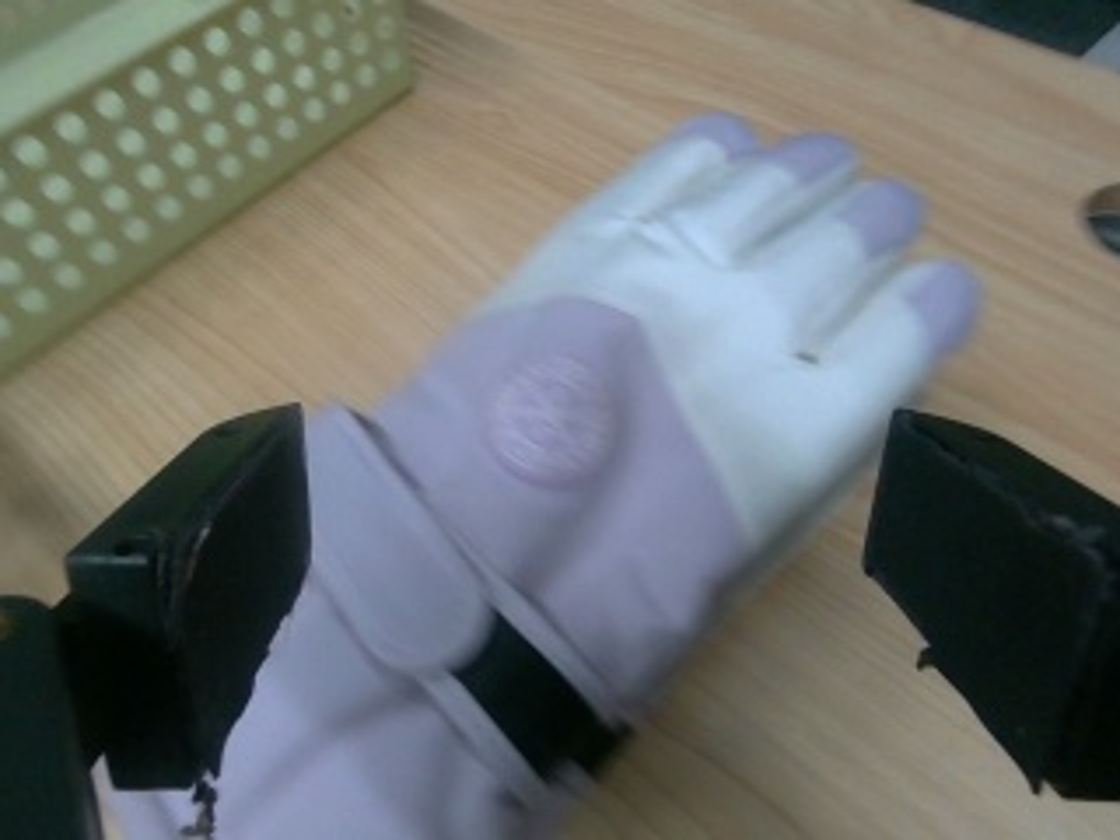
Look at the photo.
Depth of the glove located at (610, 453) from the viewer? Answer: The z-distance from the camera to the glove located at (610, 453) is 165 mm.
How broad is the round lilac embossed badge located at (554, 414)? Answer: The round lilac embossed badge located at (554, 414) is approximately 27 mm in width.
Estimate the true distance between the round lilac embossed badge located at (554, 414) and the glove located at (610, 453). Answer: The estimated distance from the glove located at (610, 453) to the round lilac embossed badge located at (554, 414) is 15 mm.
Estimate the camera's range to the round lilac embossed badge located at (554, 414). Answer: The scene depth at the round lilac embossed badge located at (554, 414) is 165 mm.
